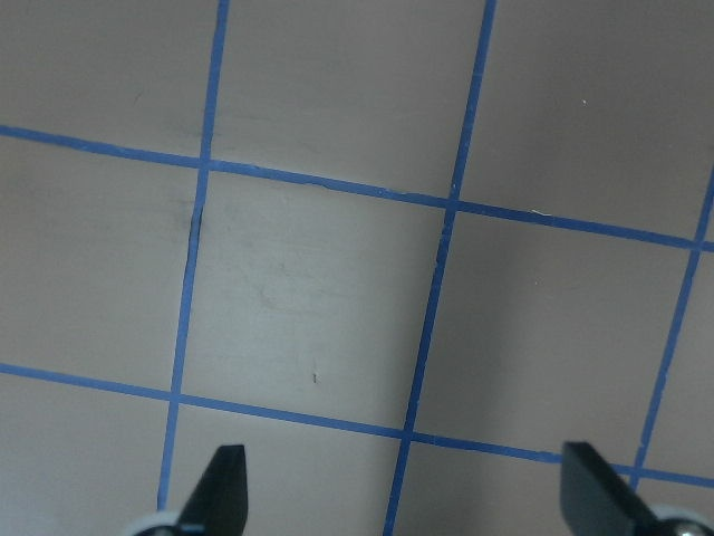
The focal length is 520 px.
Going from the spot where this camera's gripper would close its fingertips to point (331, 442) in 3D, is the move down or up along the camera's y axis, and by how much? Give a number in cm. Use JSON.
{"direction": "down", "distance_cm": 12.2}

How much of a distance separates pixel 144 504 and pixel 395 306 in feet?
1.11

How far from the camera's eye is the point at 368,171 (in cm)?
49.1

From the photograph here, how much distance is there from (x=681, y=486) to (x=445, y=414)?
10.15 inches

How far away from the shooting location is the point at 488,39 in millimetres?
472

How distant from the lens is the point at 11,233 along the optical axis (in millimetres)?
505

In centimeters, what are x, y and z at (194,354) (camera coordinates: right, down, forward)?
(-16.9, 8.8, 51.9)

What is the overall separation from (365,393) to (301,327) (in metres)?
0.09

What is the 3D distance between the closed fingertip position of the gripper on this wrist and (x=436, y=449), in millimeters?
397

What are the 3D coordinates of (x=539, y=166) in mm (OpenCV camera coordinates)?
(167, -95, 488)

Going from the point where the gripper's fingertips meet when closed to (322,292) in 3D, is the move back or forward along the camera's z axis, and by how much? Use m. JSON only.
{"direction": "forward", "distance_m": 0.348}

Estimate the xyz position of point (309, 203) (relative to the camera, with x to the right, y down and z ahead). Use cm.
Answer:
(-5.1, -6.1, 49.6)

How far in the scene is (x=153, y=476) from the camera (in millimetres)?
539

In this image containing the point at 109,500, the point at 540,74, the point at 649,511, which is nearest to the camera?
the point at 649,511

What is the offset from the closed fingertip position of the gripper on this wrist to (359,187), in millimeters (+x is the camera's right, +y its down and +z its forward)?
(-14, -135, 333)

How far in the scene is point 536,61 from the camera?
47.5 centimetres

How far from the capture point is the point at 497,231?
1.632 feet

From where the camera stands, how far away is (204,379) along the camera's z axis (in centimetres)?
52.3

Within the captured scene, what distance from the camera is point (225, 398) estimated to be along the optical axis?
52.6cm

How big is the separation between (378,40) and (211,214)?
227 mm

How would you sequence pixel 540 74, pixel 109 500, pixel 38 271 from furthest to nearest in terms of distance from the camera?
1. pixel 109 500
2. pixel 38 271
3. pixel 540 74

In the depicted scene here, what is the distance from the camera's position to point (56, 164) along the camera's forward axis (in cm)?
49.4

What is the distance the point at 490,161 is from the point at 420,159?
0.218 feet

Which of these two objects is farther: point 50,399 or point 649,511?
point 50,399

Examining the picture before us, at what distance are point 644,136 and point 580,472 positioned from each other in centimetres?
44.4

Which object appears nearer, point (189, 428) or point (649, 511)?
point (649, 511)

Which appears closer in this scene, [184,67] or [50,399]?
[184,67]
